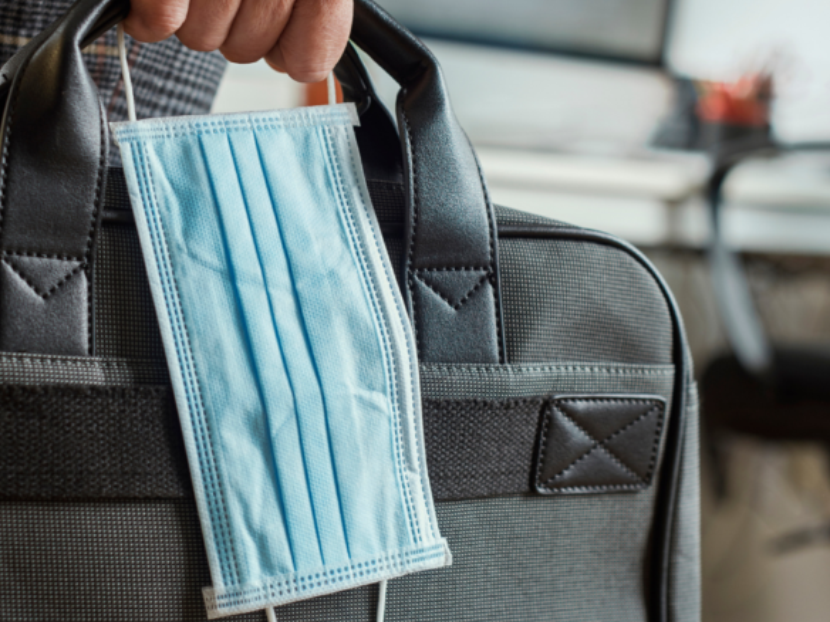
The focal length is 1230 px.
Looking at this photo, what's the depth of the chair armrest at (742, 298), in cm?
107.5 centimeters
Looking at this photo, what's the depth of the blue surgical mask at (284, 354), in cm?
44.1 centimeters
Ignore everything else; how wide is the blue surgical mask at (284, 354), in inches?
3.4 inches
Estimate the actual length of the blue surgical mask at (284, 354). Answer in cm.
17.5 centimeters
